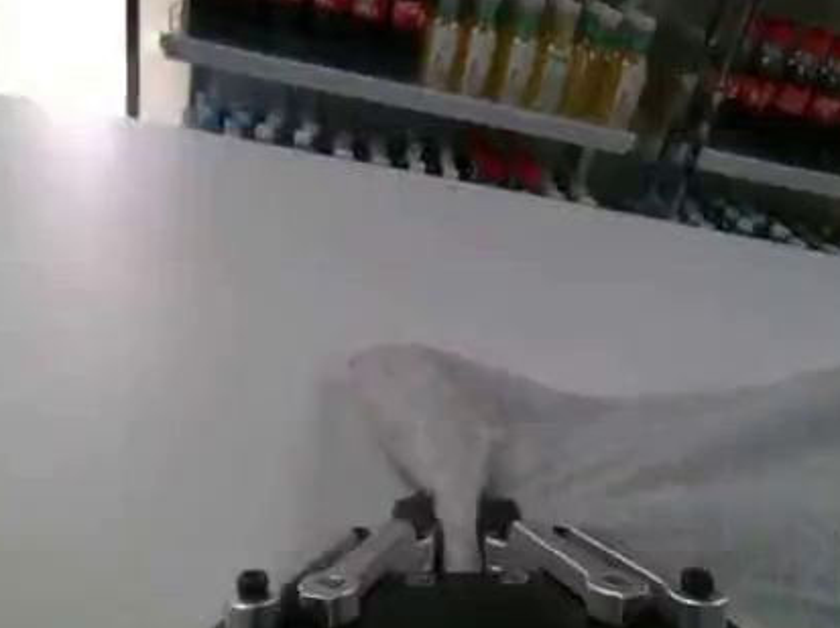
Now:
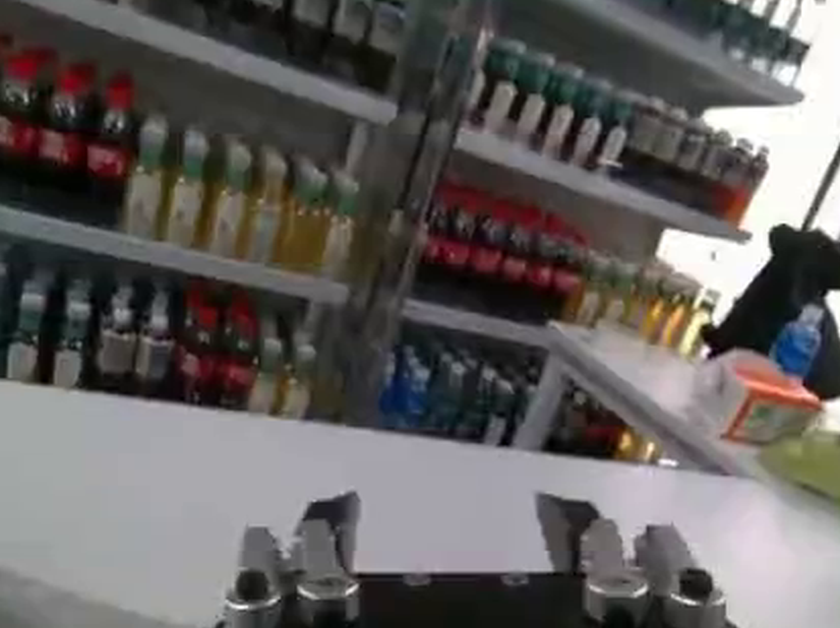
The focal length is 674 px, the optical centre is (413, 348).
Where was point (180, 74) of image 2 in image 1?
out of view
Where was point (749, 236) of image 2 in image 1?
out of view
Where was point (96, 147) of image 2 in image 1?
[402, 0]
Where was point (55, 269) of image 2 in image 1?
[358, 131]
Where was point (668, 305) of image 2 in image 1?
out of view
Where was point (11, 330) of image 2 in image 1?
hidden
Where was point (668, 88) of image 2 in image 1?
out of view
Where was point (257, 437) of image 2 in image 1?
[642, 231]
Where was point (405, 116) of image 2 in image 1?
out of view
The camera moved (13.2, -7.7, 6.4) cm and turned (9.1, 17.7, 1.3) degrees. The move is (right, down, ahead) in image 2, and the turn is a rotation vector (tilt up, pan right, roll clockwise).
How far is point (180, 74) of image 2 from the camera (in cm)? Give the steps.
Match in image 1: out of view, so can't triangulate
Depth ≈ 139.5 cm
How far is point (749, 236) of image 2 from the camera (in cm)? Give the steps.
Match in image 1: out of view, so can't triangulate
Depth ≈ 164.1 cm
